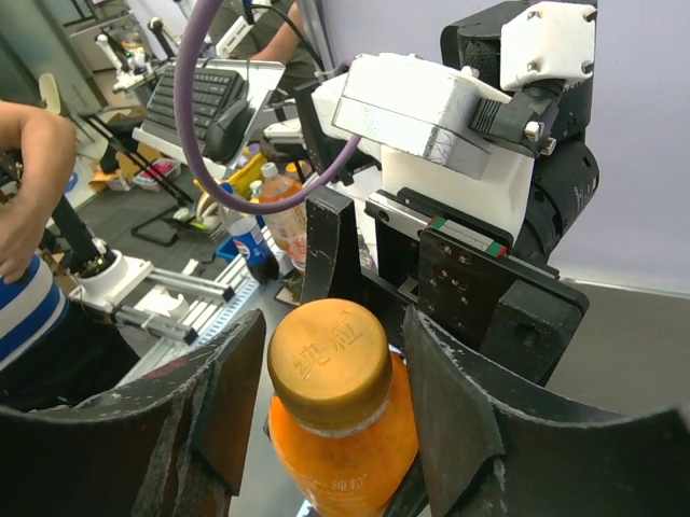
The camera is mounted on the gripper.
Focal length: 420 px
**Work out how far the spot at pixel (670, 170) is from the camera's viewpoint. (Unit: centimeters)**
58.9 centimeters

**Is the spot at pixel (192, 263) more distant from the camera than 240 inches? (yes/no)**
No

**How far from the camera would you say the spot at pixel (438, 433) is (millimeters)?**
101 millimeters

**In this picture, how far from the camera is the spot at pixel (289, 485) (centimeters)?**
57.3 centimeters

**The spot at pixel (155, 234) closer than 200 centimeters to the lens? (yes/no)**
No

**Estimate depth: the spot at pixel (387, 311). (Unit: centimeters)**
20.4 centimeters

